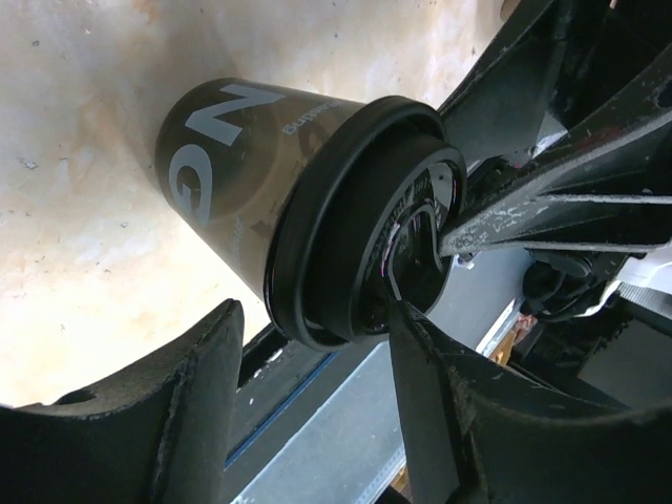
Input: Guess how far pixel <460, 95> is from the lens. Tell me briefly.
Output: Depth: 17.5 centimetres.
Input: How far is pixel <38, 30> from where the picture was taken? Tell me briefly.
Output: 13.8 centimetres, roughly.
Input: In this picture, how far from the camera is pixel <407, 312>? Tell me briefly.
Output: About 13.2 centimetres.
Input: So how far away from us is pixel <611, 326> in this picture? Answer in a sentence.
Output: The camera is 453.5 centimetres from pixel <611, 326>.
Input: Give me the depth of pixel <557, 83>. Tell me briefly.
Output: 18.4 centimetres.
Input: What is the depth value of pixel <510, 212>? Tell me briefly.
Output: Looks like 15.6 centimetres.
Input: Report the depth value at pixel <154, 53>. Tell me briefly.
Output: 17.0 centimetres from the camera.
